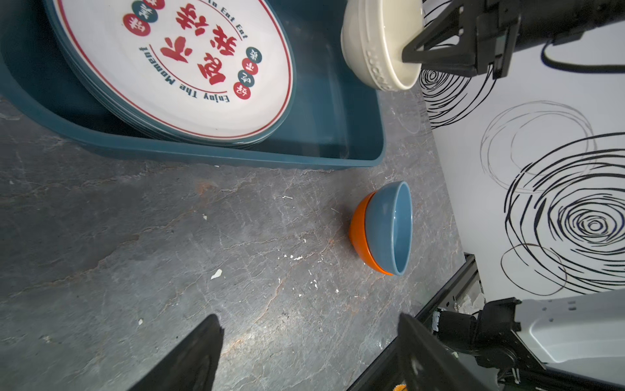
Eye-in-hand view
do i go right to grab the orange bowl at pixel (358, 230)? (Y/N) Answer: Y
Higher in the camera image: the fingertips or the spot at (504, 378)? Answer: The fingertips are higher in the camera image.
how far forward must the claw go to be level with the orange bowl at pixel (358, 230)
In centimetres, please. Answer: Around 18.0 cm to go.
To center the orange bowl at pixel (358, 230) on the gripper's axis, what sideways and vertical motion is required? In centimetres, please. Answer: Move 6.7 cm right and 7.7 cm down.
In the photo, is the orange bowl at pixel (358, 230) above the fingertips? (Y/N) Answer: Y.
